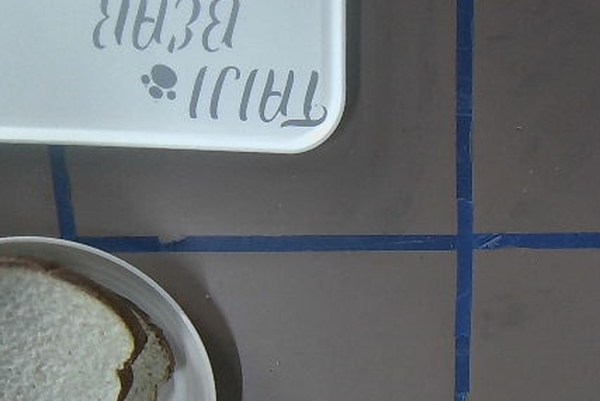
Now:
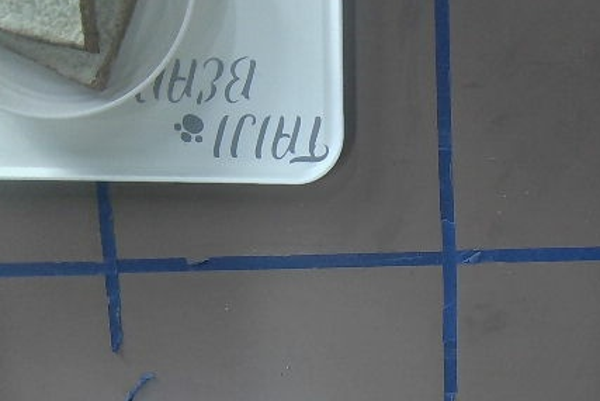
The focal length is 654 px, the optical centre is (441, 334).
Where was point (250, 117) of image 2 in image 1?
[233, 70]
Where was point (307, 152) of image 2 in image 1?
[301, 115]
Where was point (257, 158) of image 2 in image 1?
[242, 120]
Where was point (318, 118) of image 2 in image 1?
[314, 74]
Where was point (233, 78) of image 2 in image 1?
[213, 21]
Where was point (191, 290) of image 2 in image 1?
[165, 274]
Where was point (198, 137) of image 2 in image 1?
[171, 92]
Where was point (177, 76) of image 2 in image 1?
[144, 17]
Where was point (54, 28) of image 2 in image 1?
out of view
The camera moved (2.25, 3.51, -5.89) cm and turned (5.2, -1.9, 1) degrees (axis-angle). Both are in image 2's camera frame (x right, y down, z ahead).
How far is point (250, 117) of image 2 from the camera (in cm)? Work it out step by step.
In image 1: (233, 70)
Lens distortion: small
With the camera's turn undone = (233, 70) rotated by (-5.2, 1.9, -1) degrees = (259, 142)
Disparity in y = 142 - 117 = 25 px
Pixels from centre = 142 - 334 = -192 px
Depth = (focal length * move down - pixels from centre * move ahead) / disparity = (654 * 3.51 - (-192) * (-5.89)) / 25 = (2295.54 - 1130.88) / 25 = 1164.66 / 25 = 46.6 cm
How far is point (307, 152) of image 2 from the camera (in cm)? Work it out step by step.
In image 1: (301, 115)
Lens distortion: small
With the camera's turn undone = (301, 115) rotated by (-5.2, 1.9, -1) degrees = (324, 183)
Disparity in y = 183 - 152 = 31 px
Pixels from centre = 183 - 334 = -151 px
Depth = (focal length * move down - pixels from centre * move ahead) / disparity = (654 * 3.51 - (-151) * (-5.89)) / 31 = (2295.54 - 889.39) / 31 = 1406.15 / 31 = 45.4 cm
